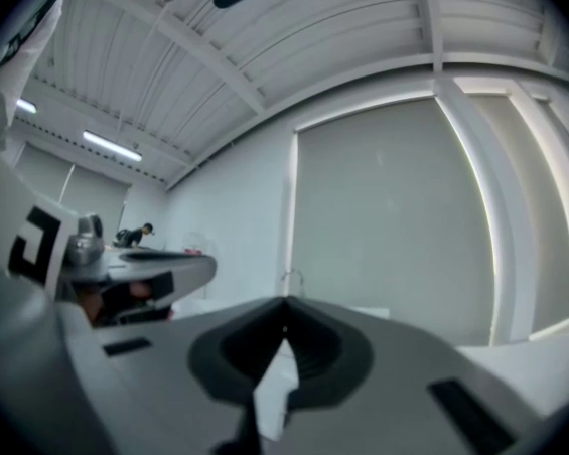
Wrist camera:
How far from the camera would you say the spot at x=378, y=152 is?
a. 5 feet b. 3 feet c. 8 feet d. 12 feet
b.
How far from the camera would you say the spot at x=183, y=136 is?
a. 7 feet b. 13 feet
a.
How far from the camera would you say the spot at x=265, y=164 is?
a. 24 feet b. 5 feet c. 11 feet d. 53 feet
b.
